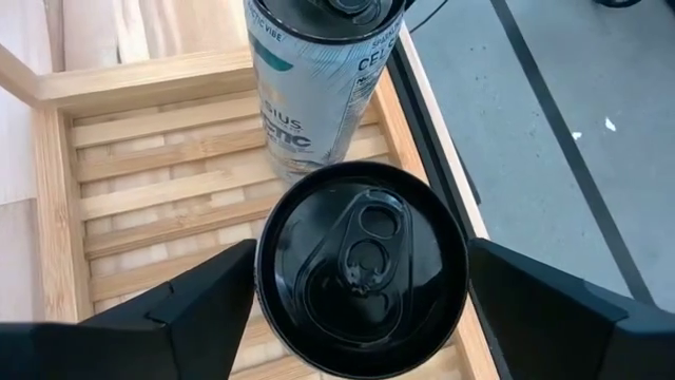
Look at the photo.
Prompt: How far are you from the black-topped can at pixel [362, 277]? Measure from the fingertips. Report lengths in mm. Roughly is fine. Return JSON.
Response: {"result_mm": 15}

